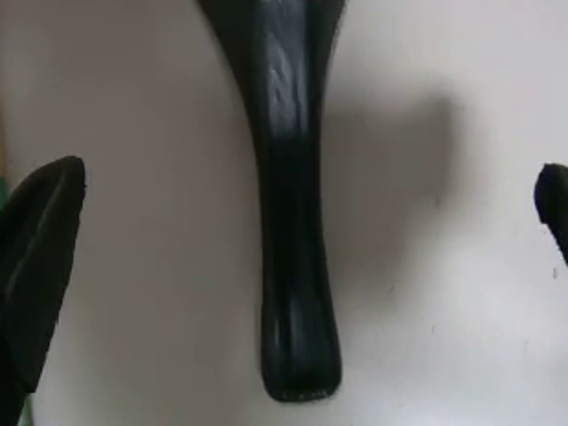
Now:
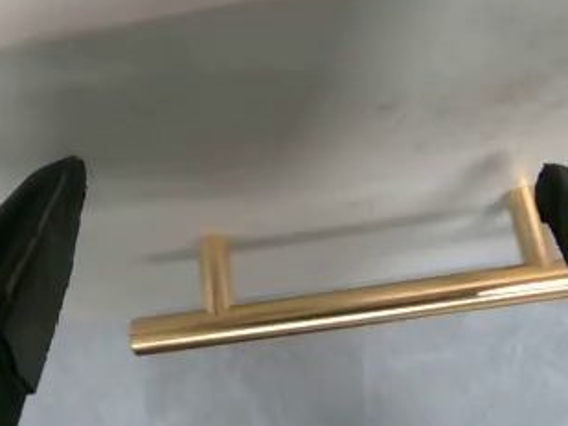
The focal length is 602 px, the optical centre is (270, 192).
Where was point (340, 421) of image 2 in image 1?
[138, 346]
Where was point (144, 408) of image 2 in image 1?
out of view
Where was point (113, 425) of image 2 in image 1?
out of view
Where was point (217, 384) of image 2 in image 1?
out of view
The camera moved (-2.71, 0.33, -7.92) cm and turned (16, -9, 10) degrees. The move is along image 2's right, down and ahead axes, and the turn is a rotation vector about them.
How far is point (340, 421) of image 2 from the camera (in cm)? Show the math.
Match in image 1: (138, 346)
Lens distortion: small
With the camera's turn undone = (138, 346) rotated by (-16, 9, -10) degrees = (272, 554)
Disparity in y = 554 - 421 = 133 px
Pixels from centre = 554 - 192 = 362 px
Depth = (focal length × move down - pixels from centre × move ahead) / disparity = (602 × 0.33 - 362 × (-7.92)) / 133 = (198.66 - (-2867.04)) / 133 = 3065.7 / 133 = 23.1 cm
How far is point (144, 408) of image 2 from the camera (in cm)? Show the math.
Match in image 1: out of view, so can't triangulate
Depth by eye ≈ 24.3 cm
